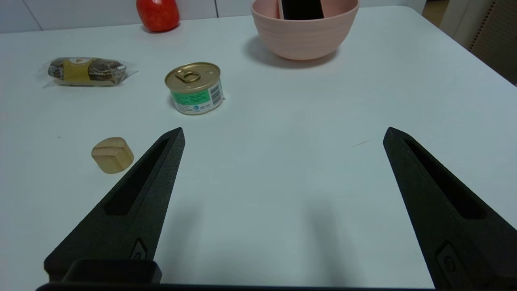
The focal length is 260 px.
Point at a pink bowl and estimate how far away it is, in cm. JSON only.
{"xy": [300, 39], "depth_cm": 33.4}
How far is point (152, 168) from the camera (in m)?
0.09
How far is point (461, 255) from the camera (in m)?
0.07
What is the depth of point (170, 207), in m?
0.22
